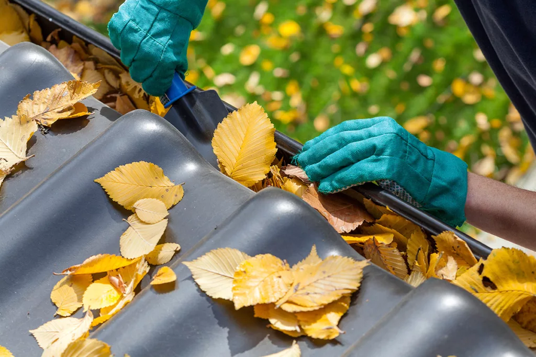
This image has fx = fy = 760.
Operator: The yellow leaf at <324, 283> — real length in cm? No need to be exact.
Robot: 10 centimetres
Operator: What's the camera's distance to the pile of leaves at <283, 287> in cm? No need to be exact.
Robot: 77 centimetres
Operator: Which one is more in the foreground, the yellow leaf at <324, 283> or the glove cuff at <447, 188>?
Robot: the yellow leaf
